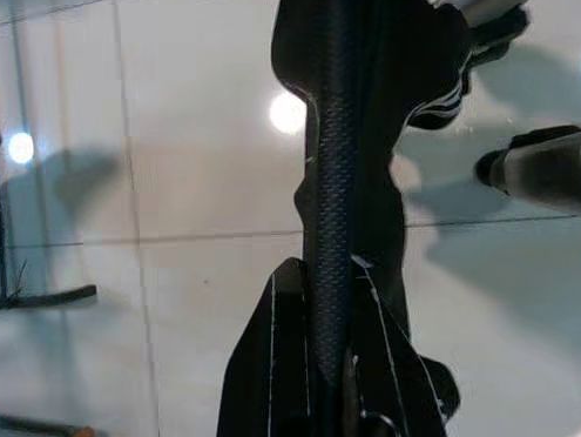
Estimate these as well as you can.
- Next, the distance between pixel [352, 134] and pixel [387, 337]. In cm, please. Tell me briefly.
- Just about 3.5 cm.
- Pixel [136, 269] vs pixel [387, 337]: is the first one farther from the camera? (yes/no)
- Yes
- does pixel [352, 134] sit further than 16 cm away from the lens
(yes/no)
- No
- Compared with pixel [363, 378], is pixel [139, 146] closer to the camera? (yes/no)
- No
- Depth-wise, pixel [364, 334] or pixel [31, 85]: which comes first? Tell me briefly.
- Pixel [364, 334] is closest.
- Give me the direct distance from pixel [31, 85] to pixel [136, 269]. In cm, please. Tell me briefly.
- I'd say 47.5 cm.
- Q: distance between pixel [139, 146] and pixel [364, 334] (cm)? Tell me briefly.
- Approximately 98.4 cm.
